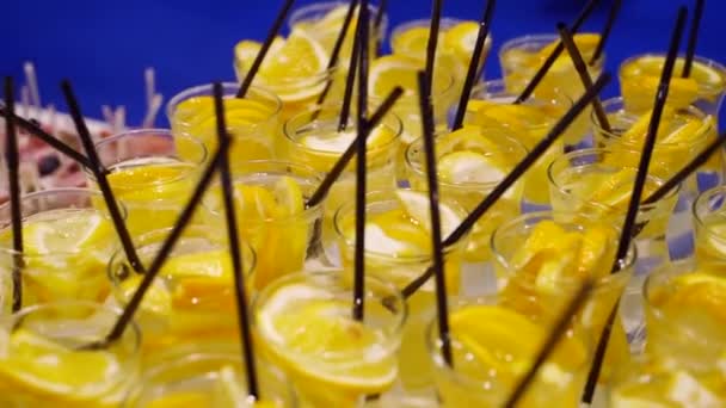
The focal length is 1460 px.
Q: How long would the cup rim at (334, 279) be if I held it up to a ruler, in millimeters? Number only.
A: 67
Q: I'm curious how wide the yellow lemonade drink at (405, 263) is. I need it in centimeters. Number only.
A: 6
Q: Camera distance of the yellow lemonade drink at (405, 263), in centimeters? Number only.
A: 67
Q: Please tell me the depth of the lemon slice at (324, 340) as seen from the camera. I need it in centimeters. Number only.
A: 63
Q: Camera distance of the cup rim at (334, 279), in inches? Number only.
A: 26
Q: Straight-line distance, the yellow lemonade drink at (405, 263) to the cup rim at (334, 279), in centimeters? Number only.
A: 4
